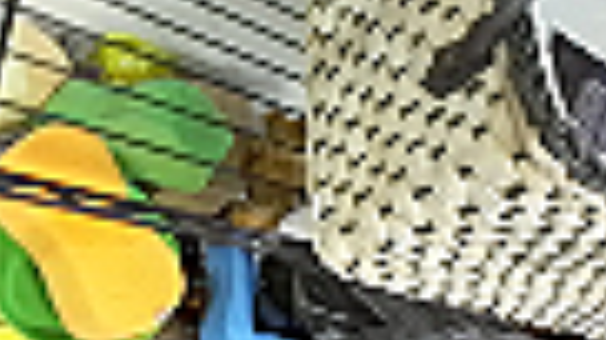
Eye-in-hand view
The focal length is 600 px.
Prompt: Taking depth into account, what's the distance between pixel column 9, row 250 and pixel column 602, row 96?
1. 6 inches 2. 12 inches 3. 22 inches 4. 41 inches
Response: 3.

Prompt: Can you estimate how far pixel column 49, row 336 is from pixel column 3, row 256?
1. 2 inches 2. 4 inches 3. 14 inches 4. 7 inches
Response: 2.

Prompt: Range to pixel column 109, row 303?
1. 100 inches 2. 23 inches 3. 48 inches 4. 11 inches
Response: 2.

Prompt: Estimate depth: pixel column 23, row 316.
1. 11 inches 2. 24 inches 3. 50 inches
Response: 2.

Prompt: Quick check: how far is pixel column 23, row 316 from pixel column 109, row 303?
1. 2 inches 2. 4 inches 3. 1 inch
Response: 2.

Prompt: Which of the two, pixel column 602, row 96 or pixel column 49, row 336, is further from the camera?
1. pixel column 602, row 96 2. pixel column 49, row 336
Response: 2.

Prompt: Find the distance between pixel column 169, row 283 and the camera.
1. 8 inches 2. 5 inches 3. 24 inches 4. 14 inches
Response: 3.

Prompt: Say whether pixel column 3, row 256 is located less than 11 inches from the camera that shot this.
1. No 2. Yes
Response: 1.

